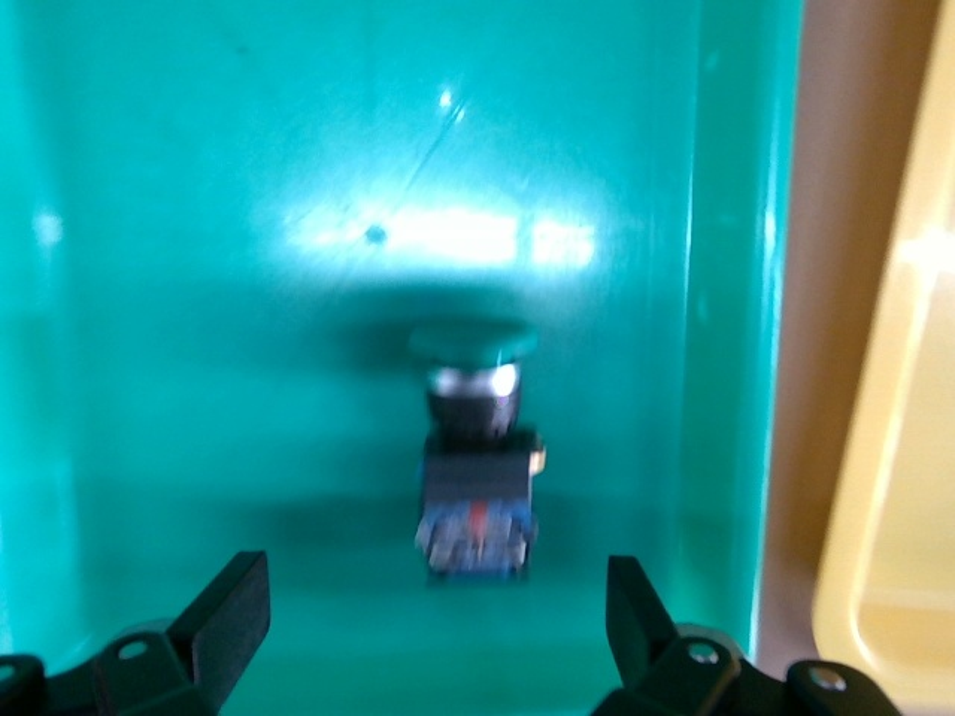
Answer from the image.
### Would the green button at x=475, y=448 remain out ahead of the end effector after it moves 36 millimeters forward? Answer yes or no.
no

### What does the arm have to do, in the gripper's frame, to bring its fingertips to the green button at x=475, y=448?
right: 9 millimeters, up: 31 millimeters and forward: 17 millimeters

